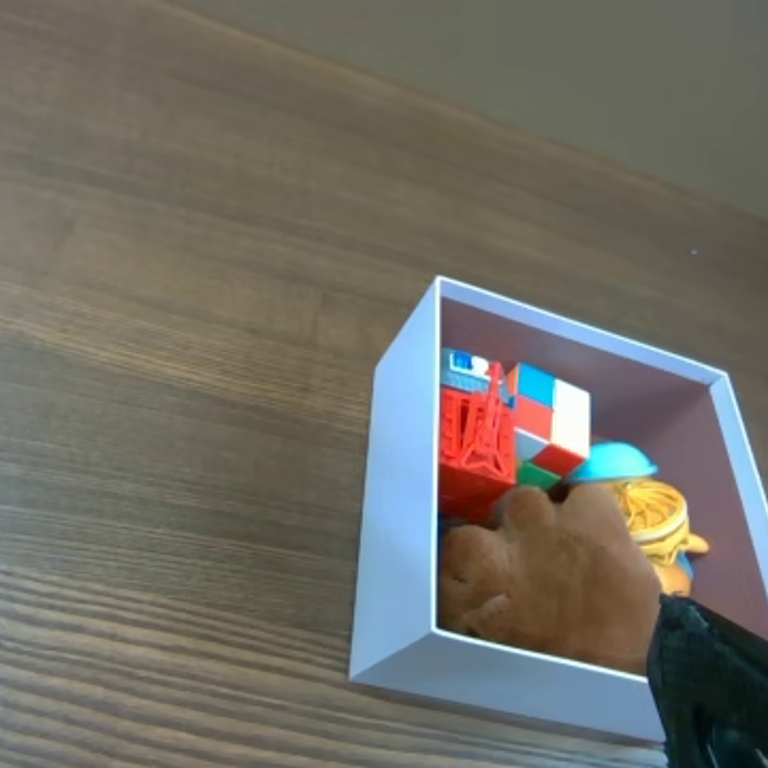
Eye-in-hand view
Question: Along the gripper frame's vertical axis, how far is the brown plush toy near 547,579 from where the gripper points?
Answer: Down by 14.5 cm.

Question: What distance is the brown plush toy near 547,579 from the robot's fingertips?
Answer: 24.9 cm.

